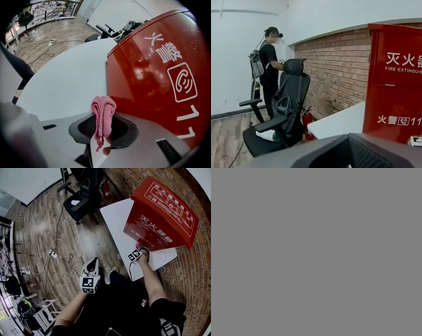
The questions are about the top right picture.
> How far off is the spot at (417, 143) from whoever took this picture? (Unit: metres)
About 0.183 m.
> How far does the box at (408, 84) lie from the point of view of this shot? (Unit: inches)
I'd estimate 11.2 in.
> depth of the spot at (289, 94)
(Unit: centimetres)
113.7 cm or so.
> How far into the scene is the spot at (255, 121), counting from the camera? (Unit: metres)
About 2.036 m from the camera.
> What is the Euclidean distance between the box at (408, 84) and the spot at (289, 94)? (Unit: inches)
~41.5 in
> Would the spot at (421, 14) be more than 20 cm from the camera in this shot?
Yes
